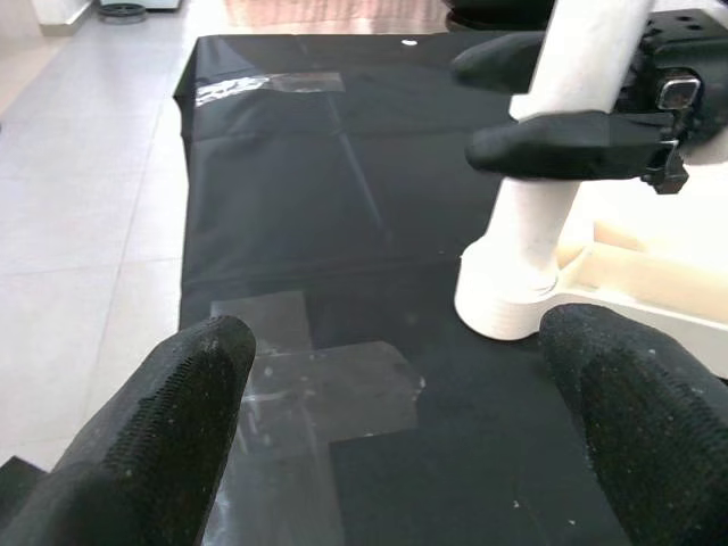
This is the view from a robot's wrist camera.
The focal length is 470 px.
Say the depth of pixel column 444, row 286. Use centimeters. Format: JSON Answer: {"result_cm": 32.2}
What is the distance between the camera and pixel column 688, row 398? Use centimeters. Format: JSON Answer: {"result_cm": 6.4}
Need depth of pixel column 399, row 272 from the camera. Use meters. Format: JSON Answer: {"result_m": 0.331}
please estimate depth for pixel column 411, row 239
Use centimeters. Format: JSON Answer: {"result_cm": 36.0}
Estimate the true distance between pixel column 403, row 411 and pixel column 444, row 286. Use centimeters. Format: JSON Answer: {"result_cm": 10.3}
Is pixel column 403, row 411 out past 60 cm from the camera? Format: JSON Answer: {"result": false}
